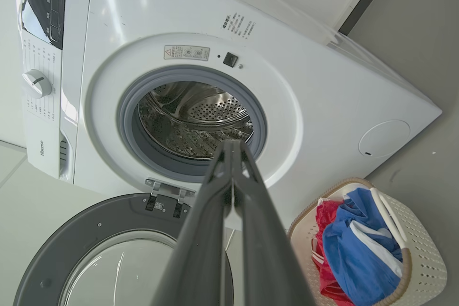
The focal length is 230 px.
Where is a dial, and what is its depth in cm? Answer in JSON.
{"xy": [35, 82], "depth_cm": 44.7}
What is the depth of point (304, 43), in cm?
39.2
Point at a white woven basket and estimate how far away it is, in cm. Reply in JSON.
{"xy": [422, 284], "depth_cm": 35.5}
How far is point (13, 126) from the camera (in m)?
1.318
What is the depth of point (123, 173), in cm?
63.4
